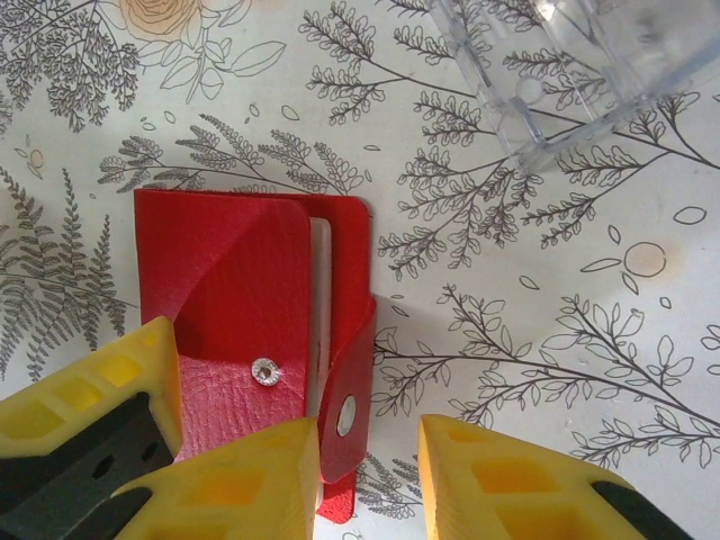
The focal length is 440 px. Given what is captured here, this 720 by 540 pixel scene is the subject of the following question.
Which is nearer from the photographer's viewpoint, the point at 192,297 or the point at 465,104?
the point at 465,104

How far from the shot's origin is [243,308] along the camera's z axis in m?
0.138

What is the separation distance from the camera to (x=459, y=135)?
119 millimetres

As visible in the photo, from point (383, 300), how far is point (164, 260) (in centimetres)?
7.5

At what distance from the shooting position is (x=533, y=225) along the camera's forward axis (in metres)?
0.116

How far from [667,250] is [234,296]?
0.120 meters

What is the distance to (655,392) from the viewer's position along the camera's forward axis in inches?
4.38

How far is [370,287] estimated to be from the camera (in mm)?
135

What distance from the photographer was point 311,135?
0.134m

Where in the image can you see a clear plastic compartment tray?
(574, 68)

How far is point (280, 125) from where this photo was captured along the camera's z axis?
0.452 ft

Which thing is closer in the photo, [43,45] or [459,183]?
[459,183]

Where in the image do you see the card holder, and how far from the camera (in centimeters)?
[242,270], 13.6 centimeters

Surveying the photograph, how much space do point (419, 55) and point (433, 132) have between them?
2.1cm

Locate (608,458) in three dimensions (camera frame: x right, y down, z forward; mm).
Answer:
(66, 51, 118)

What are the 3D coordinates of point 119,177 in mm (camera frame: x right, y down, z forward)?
(-92, -35, 164)

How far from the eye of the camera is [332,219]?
13.2cm

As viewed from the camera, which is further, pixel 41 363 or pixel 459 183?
pixel 41 363

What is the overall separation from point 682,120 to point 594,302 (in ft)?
0.154
